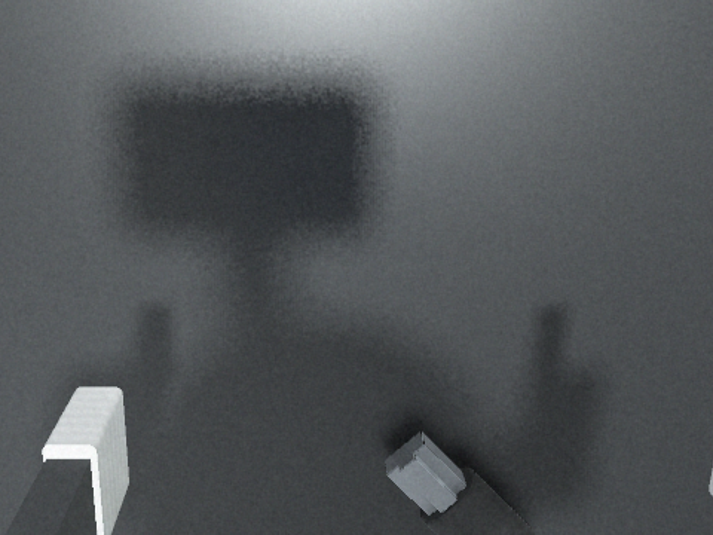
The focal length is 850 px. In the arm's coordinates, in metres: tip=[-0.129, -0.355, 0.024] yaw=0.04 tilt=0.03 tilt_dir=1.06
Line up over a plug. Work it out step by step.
Plug: at (450, 492)
Going straight down, the gripper lands at: (369, 263)
Error right in the picture ≈ 0.019 m
Error up in the picture ≈ -0.051 m
Picture right, in the arm's axes = (cos(yaw), sin(yaw)) = (cos(0.04), sin(0.04)) = (0.999, 0.040)
Picture up, in the arm's axes = (-sin(yaw), cos(yaw)) = (-0.040, 0.999)
Move = error right × picture right + error up × picture up = 0.019 × (0.999, 0.040) + (-0.051) × (-0.040, 0.999) = (0.021, -0.050) m
Goal = tip + move = (-0.129, -0.355) + (0.021, -0.050) = (-0.108, -0.405) m
Distance to move = √(0.021² + (-0.050)²) = 0.054 m
Already lined up (within 0.02 m)? 0.054 ≥ 0.02, so no
